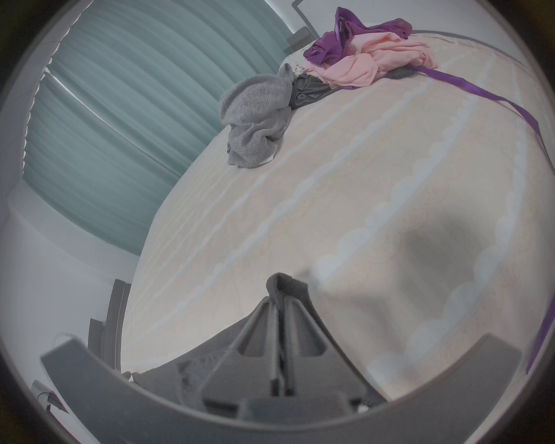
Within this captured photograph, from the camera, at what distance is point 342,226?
10.9cm

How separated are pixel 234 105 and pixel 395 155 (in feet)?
0.918

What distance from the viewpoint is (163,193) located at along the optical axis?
1399mm

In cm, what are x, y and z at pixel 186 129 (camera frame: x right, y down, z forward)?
(-80.6, -82.7, 107.9)

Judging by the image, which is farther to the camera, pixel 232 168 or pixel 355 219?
pixel 232 168

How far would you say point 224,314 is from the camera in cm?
13.6

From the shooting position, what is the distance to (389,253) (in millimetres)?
81

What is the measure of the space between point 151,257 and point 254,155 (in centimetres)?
60.0

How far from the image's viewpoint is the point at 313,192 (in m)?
0.143

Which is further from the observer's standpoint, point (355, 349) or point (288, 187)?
point (288, 187)

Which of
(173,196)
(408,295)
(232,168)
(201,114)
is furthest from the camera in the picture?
(201,114)

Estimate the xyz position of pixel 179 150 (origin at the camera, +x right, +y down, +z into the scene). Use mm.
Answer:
(-920, -679, 1177)

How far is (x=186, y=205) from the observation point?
43.5cm

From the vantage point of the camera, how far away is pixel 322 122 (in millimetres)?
197

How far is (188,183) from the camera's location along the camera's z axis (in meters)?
0.627

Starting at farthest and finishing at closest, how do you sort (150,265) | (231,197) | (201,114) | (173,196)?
(201,114) → (173,196) → (150,265) → (231,197)

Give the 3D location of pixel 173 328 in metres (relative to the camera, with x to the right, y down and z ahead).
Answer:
(-0.169, 0.172, 0.181)

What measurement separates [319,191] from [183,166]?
62.83 inches

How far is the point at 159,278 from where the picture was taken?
0.313m

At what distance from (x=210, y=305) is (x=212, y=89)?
4.927 feet

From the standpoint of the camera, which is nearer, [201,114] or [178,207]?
[178,207]

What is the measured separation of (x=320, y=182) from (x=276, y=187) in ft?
0.196

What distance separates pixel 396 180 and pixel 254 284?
0.150 metres
